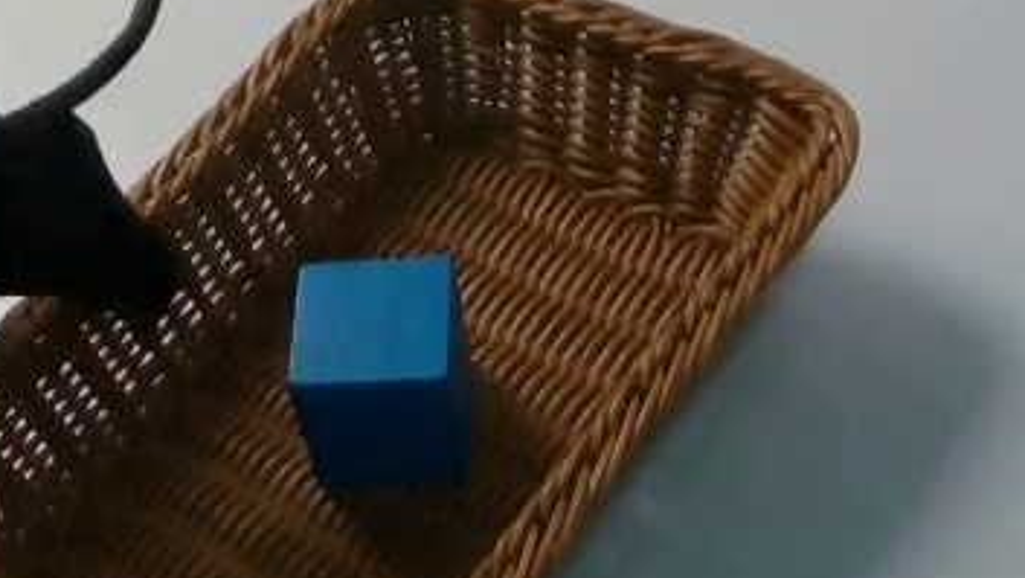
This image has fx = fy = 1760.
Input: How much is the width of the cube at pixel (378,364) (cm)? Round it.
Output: 5
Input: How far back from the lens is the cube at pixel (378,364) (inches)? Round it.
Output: 21
